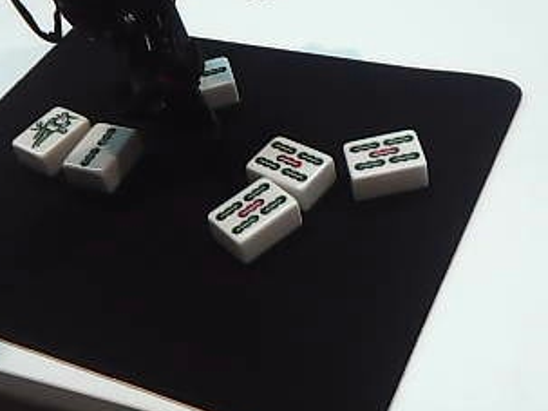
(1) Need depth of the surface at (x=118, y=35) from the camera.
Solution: 47.6 cm.
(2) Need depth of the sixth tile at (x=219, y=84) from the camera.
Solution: 55.5 cm.
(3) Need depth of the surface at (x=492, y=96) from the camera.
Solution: 53.2 cm.
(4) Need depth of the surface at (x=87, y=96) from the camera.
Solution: 60.8 cm.
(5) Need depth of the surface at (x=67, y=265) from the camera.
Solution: 48.9 cm.
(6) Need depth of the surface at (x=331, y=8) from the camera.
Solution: 64.1 cm.
